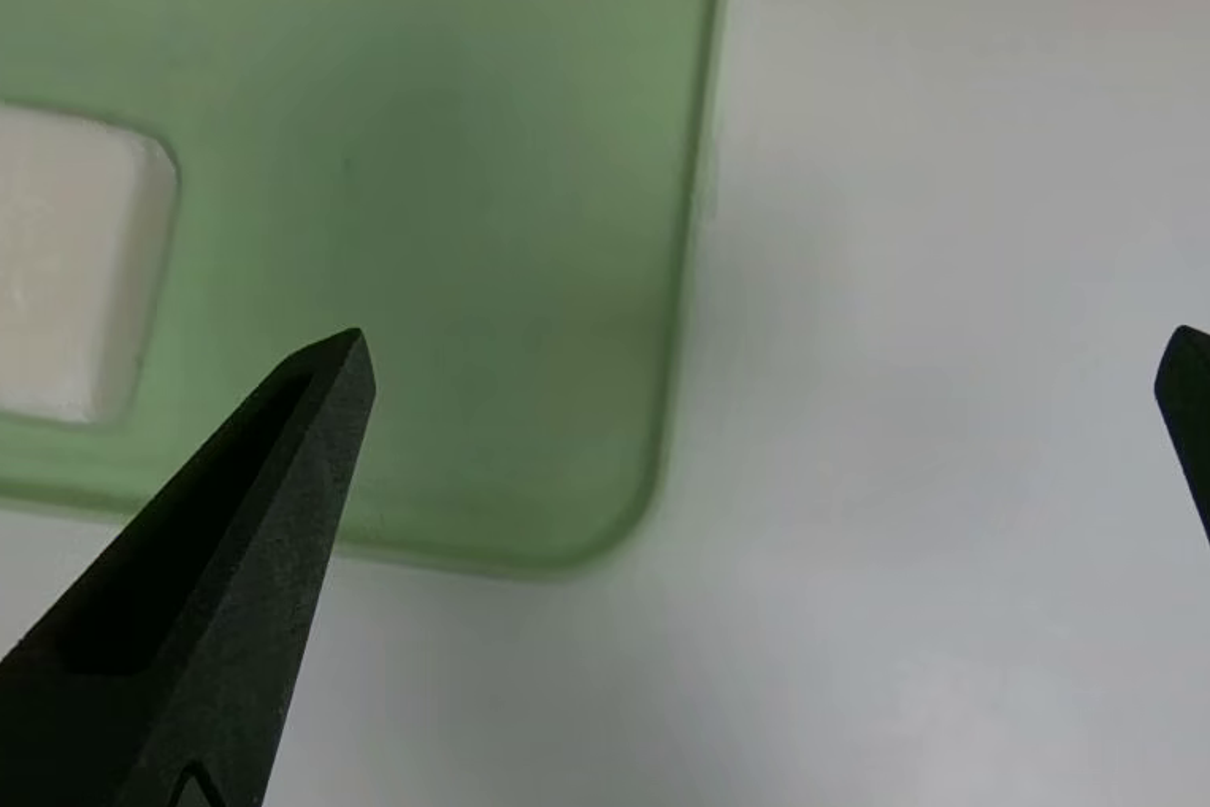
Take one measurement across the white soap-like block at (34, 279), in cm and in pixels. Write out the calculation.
Actual size ≈ 8.5 cm
Edge pixels: (7, 410), (69, 117)
Size in pixels = sqrt((69 - 7)^2 + (410 - 117)^2) = 299 px
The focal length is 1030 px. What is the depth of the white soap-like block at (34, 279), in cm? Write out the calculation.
Distance = focal length * actual size / size in pixels = 1030 * 8.5 / 299 = 29.3 cm
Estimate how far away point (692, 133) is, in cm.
31.1
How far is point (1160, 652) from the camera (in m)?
0.29
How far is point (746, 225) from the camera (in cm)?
31.0
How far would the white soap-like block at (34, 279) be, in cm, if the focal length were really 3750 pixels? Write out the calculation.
Distance = focal length * actual size / size in pixels = 3750 * 8.5 / 299 = 106.6 cm
